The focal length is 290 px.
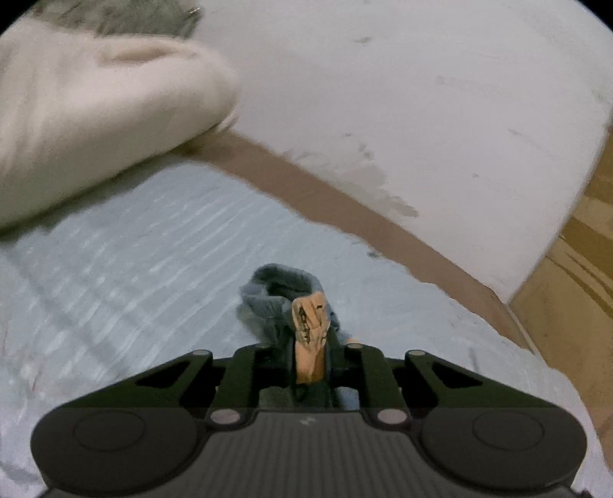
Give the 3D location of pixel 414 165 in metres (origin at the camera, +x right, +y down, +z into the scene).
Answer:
(0.463, -0.448, 1.153)

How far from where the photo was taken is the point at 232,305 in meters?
0.240

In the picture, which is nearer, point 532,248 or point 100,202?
point 100,202

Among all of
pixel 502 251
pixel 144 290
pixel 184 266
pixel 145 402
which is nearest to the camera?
pixel 145 402

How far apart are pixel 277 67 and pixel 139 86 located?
1108 millimetres

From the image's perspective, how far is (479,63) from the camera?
2.901ft

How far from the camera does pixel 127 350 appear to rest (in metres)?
0.148

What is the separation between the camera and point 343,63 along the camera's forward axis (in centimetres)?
103.2

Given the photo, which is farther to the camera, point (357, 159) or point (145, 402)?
point (357, 159)

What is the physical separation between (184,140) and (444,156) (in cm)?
108.5

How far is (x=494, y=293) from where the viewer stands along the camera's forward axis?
1.207 metres

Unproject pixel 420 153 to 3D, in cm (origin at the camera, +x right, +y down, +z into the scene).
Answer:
(48.9, -50.1, 112.7)

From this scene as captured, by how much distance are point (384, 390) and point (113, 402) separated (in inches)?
2.98

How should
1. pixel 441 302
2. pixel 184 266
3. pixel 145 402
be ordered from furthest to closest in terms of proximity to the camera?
pixel 441 302 > pixel 184 266 > pixel 145 402

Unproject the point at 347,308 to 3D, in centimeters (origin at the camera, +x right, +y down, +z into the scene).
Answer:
(4.4, 5.1, 33.3)

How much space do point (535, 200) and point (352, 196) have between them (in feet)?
3.109

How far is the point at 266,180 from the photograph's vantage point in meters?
0.801

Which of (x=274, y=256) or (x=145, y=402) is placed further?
(x=274, y=256)

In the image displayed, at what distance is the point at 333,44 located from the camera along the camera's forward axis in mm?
1000

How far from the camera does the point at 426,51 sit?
927 mm

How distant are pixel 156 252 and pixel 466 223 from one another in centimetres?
131.1

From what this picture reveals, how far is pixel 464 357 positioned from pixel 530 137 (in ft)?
4.153

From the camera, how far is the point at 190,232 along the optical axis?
0.973 feet
